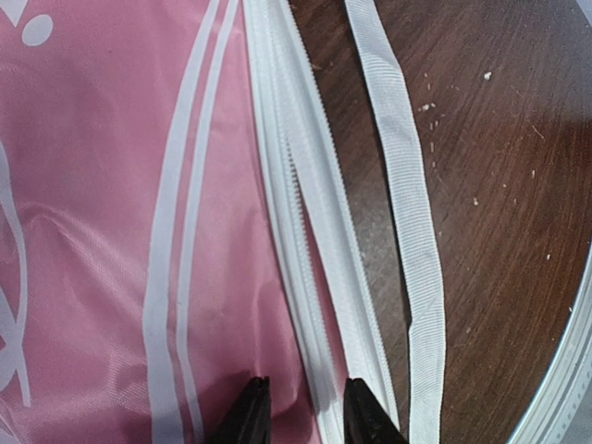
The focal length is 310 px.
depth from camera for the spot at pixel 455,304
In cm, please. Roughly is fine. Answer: 13 centimeters
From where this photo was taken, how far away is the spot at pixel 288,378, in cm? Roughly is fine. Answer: 10 centimeters
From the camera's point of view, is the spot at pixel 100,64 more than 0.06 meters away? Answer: Yes
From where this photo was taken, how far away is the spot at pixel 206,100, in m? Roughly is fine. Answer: 0.09 meters
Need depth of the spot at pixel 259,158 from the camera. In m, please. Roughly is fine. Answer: 0.10 meters
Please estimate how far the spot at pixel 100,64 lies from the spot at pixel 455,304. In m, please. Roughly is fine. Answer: 0.17 meters
